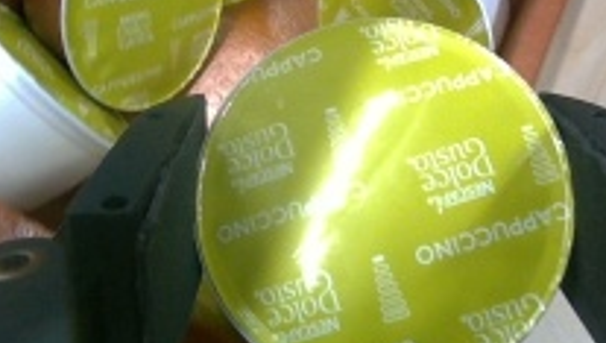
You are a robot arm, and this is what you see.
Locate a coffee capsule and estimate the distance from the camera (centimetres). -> (384, 203), 8 cm
